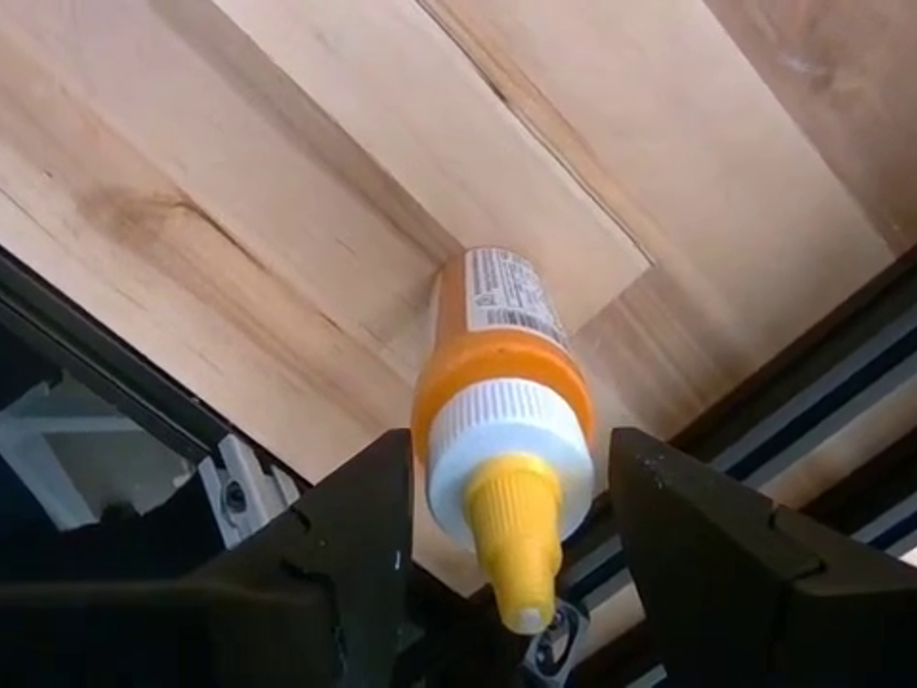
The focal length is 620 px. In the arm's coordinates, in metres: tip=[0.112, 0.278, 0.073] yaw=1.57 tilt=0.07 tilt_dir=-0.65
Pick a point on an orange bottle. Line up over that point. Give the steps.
Orange bottle: at (495, 406)
Going straight down, the gripper lands at: (524, 451)
Gap right in the picture ≈ -0.006 m
Gap up in the picture ≈ 0.014 m
Picture right, in the arm's axes = (cos(yaw), sin(yaw)) = (cos(1.57), sin(1.57)) = (0.001, 1.000)
Picture up, in the arm's axes = (-sin(yaw), cos(yaw)) = (-1.000, 0.001)
Move = gap right * picture right + gap up * picture up = -0.006 * (0.001, 1.000) + 0.014 * (-1.000, 0.001) = (-0.014, -0.006) m
Goal = tip + move = (0.112, 0.278) + (-0.014, -0.006) = (0.098, 0.272) m
Distance to move = sqrt((-0.014)^2 + (-0.006)^2) = 0.015 m
Lined up already (within 0.02 m)? 0.015 < 0.02, so yes
